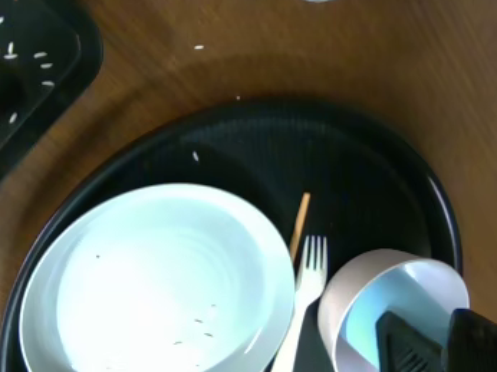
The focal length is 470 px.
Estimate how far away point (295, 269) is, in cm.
36.0
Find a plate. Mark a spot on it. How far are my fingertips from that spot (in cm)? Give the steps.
Where the fingertips would meet: pixel (218, 337), depth ≈ 9.5 cm
Plate: pixel (155, 309), depth ≈ 33.1 cm
Ahead = object depth - fingertip depth = 33.1 - 9.5 = 23.6 cm
Right of the fingertips ≈ -4.7 cm
Down from the fingertips ≈ 6.4 cm
Distance = √(ahead² + right² + down²) = √(23.6² + (-4.7)² + 6.4²) = 24.9 cm
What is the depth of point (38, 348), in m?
0.30
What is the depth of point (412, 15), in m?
0.34
